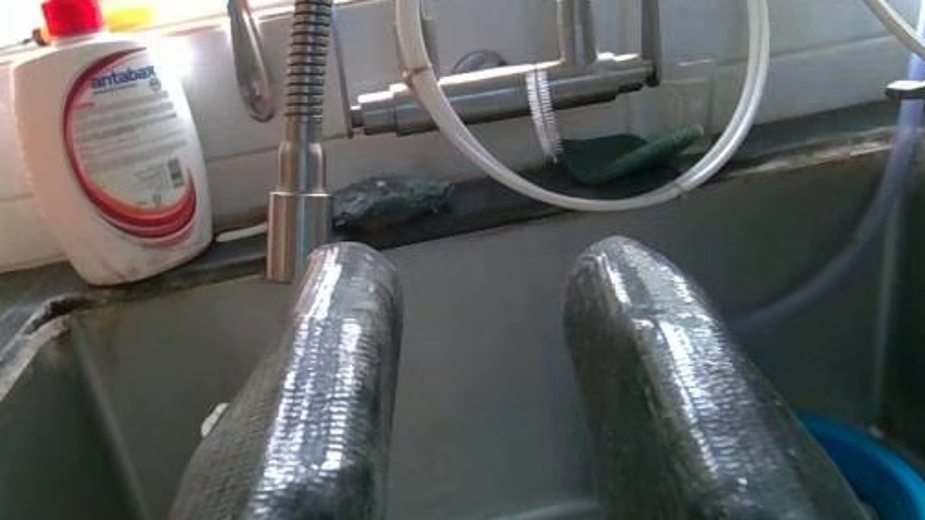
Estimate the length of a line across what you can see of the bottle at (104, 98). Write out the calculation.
Physical span ≈ 8.6 cm
Endpoints: (17, 123), (176, 78)
Span in pixels = √((176 - 17)² + (123 - 78)²) = 165 px
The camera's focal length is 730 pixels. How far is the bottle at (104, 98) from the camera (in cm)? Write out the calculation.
Distance from the camera = focal length × physical span / span in pixels = 730 × 8.6 / 165 = 38.0 cm
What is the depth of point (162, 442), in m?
0.441
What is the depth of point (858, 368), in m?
0.516
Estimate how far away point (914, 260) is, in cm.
46.6
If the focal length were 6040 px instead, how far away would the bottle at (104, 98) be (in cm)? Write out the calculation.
Distance from the camera = focal length × physical span / span in pixels = 6040 × 8.6 / 165 = 314.8 cm
